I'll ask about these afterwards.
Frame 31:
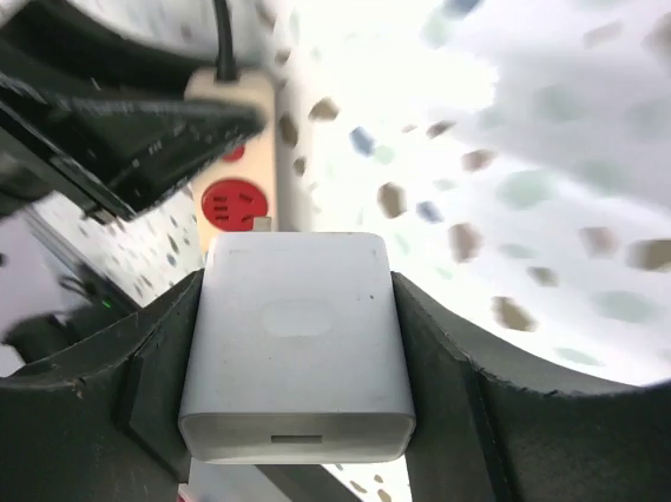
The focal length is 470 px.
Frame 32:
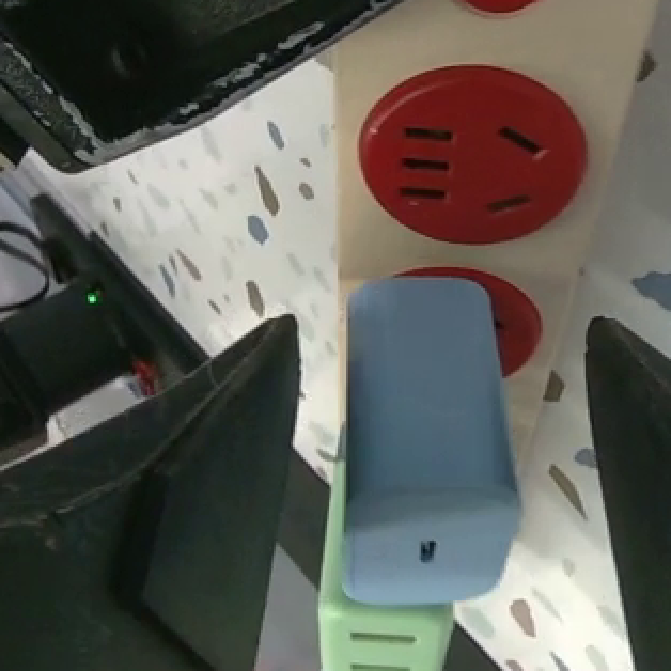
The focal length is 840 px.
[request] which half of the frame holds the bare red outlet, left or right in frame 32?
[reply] right
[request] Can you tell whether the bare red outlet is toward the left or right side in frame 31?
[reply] left
